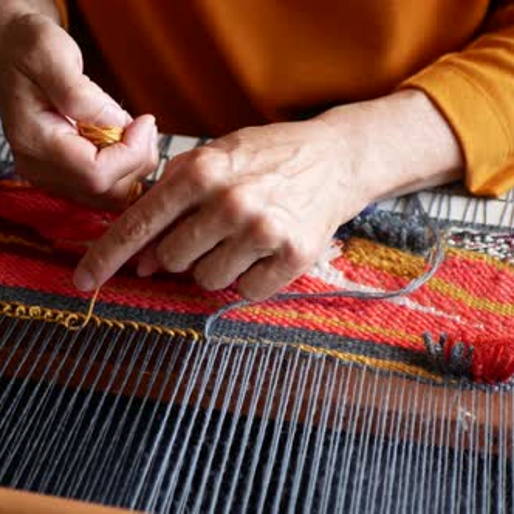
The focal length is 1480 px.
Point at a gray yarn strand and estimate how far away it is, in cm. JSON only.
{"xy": [361, 296], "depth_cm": 68.6}
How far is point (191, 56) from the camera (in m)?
0.806
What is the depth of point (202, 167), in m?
0.652
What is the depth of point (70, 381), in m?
0.688
